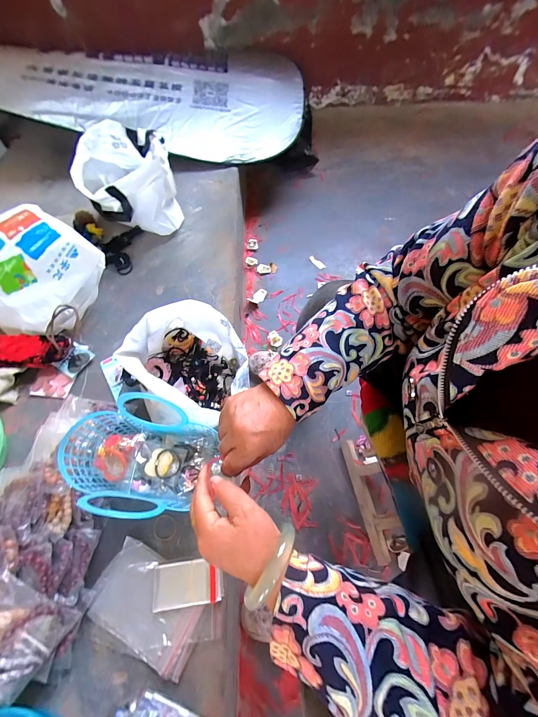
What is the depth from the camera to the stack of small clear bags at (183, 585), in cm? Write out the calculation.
Edge pixels: (153, 589), (222, 579)
True span across the view ~ 12.5 cm
Apparent span = sqrt((222 - 153)**2 + (589 - 579)**2) = 70 px
Focal length ~ 270 px
Depth = focal length * true span / apparent span = 270 * 12.5 / 70 = 48.2 cm
